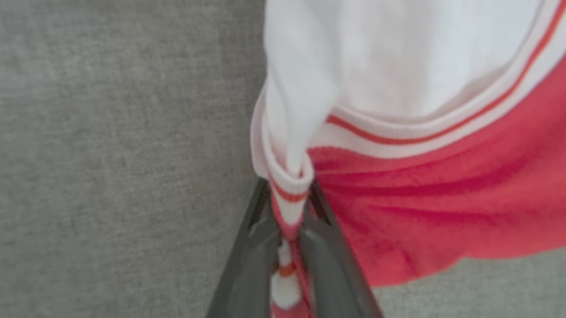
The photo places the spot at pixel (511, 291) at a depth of 108 mm.
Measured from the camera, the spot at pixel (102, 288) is 87 mm away.
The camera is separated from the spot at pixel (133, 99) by 77 mm.
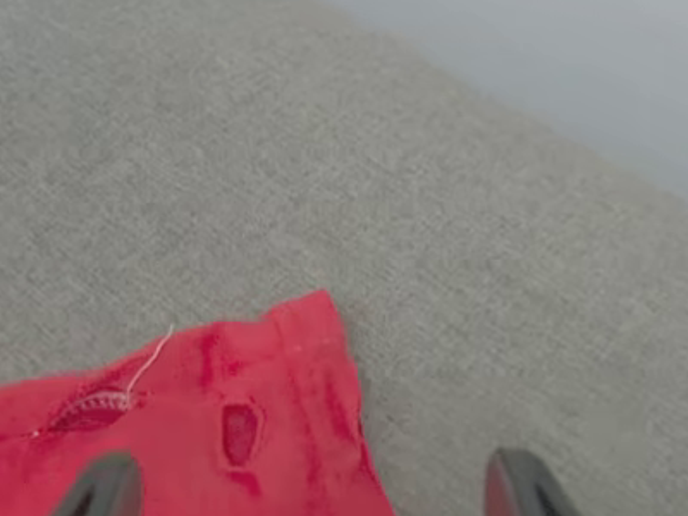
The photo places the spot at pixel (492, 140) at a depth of 280 mm.
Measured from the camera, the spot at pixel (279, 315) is 229 mm away.
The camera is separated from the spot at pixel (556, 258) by 251 mm.
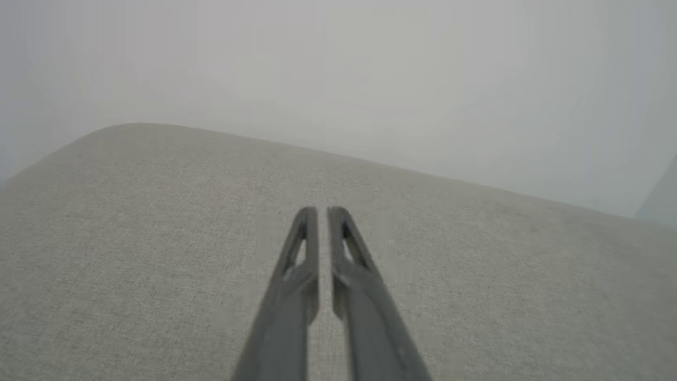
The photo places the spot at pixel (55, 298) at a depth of 233 mm.
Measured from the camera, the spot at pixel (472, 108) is 639 mm away.
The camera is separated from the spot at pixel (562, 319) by 279 mm.
